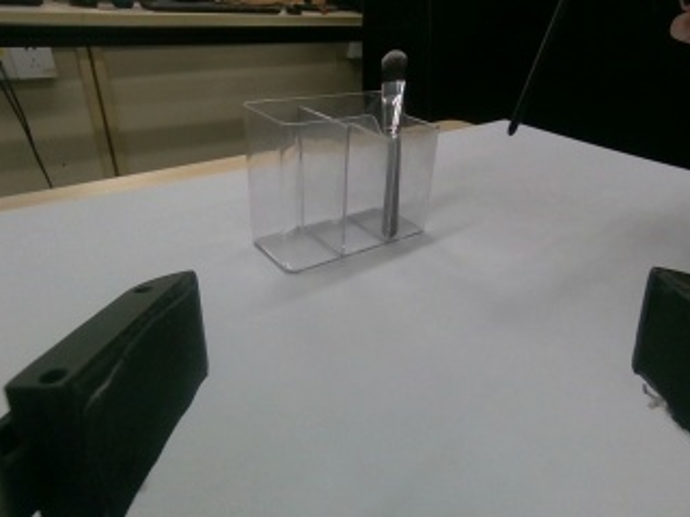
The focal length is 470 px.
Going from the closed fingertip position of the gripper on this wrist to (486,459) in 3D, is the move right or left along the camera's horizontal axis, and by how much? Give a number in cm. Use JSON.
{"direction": "right", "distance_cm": 4.3}

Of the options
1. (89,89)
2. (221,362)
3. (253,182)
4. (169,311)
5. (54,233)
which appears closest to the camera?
(169,311)

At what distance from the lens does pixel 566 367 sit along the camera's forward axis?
24.4cm

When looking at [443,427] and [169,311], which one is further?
[443,427]

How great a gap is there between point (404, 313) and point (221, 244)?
14.8 centimetres

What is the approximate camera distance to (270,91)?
1.68 m

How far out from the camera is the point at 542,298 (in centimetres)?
30.1

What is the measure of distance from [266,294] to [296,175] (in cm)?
7.6

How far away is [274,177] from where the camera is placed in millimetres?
290

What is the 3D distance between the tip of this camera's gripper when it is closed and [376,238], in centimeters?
23.4

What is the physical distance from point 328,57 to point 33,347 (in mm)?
1723

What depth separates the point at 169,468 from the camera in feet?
0.62

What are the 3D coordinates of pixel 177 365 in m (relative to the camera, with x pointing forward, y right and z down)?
(0.084, -0.029, 0.019)

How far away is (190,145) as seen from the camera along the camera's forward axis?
158.2 cm

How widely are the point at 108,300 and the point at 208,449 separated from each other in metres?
0.13

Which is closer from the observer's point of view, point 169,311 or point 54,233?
point 169,311

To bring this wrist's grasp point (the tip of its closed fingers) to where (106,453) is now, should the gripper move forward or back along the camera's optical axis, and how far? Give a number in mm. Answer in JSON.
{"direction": "back", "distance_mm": 48}

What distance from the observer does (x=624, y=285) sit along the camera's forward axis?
31.6cm

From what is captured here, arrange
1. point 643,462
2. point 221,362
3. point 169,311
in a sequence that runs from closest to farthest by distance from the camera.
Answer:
point 169,311, point 643,462, point 221,362

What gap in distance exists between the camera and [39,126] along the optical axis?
50.88 inches

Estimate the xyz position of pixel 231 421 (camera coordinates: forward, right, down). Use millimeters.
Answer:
(210, -50, 72)

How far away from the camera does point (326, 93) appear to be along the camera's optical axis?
72.19 inches

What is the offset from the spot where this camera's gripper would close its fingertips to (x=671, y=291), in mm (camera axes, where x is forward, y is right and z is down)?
(-36, 39, -2)

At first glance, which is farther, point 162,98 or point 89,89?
point 162,98

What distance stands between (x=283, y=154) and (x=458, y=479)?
0.19 meters

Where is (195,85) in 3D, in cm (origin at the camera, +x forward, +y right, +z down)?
(151.0, -47.2, -55.0)

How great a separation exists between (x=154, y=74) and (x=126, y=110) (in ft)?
0.45
